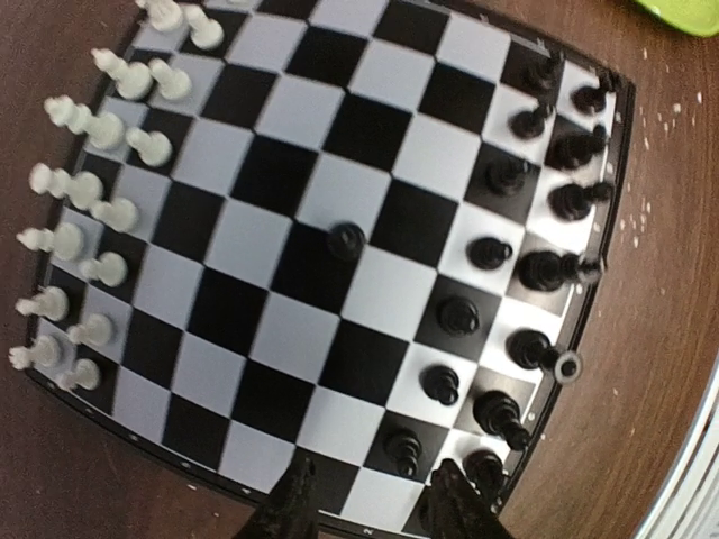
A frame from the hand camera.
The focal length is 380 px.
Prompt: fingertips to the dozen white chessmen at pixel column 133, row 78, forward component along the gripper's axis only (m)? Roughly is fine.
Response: Around 0.11 metres forward.

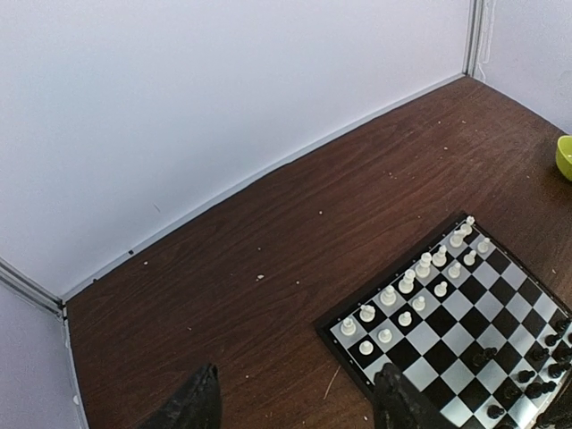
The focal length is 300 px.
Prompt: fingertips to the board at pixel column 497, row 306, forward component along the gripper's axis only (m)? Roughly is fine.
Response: Around 0.18 metres forward.

